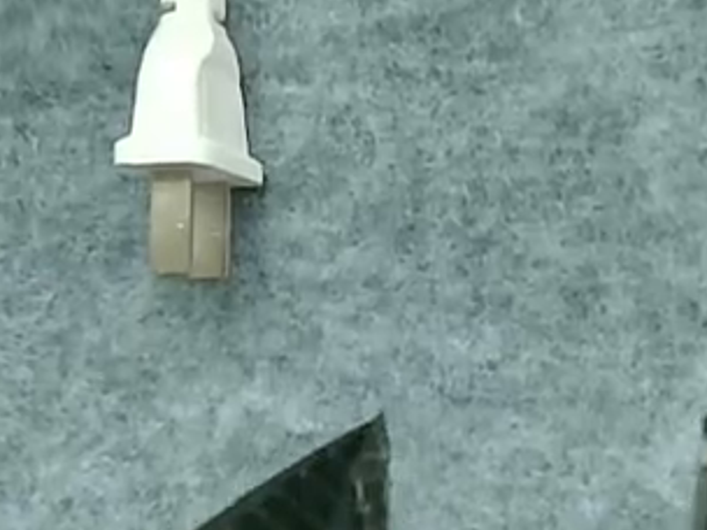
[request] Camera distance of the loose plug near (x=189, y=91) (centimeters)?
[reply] Its depth is about 14.8 centimeters.
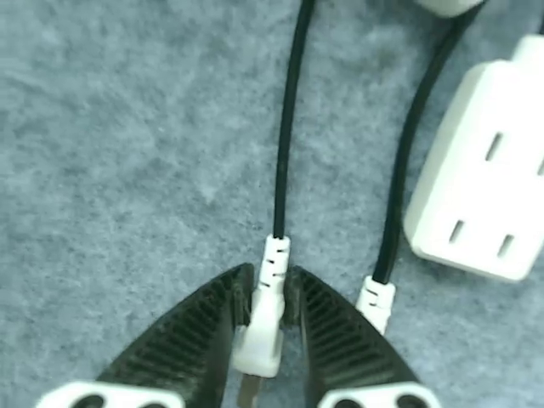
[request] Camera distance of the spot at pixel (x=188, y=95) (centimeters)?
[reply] Its depth is about 11.3 centimeters.
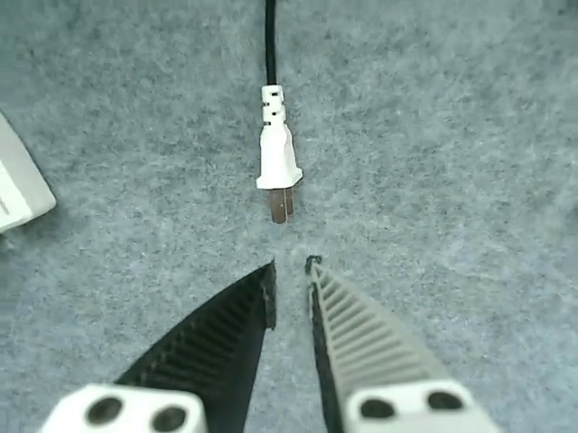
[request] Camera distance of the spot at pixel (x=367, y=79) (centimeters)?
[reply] Its depth is about 15.8 centimeters.
